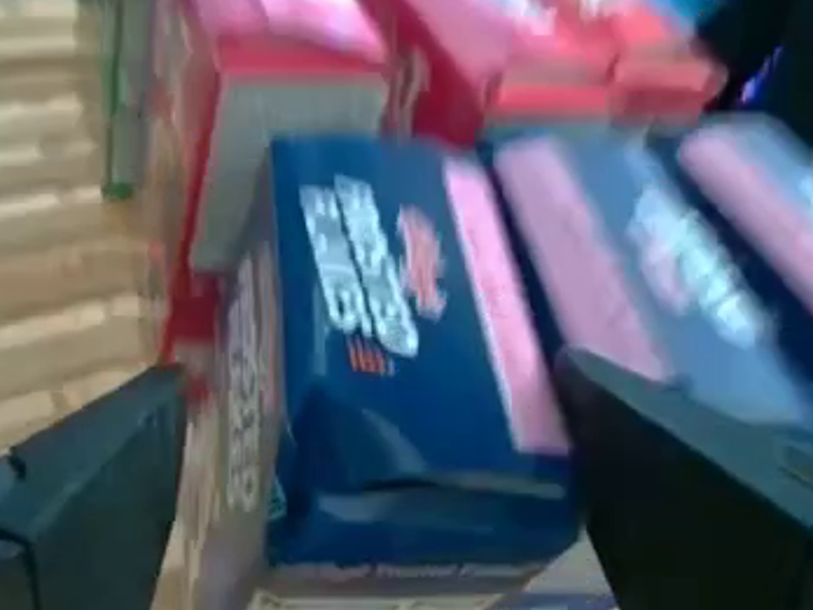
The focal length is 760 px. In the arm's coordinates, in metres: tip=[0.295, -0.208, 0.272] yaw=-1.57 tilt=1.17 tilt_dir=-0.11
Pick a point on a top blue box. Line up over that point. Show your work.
Top blue box: pixel (393, 335)
Spot straight below the gripper: (373, 379)
Gap right in the picture ≈ 0.001 m
Gap up in the picture ≈ 0.002 m
Picture right, in the arm's axes = (cos(yaw), sin(yaw)) = (cos(-1.57), sin(-1.57)) = (0.001, -1.000)
Picture up, in the arm's axes = (-sin(yaw), cos(yaw)) = (1.000, 0.001)
Move = gap right * picture right + gap up * picture up = 0.001 * (0.001, -1.000) + 0.002 * (1.000, 0.001) = (0.002, -0.001) m
New position = tip + move = (0.295, -0.208) + (0.002, -0.001) = (0.297, -0.209) m
Distance to move = sqrt(0.002^2 + (-0.001)^2) = 0.002 m
Lined up already (within 0.02 m)? 0.002 < 0.02, so yes
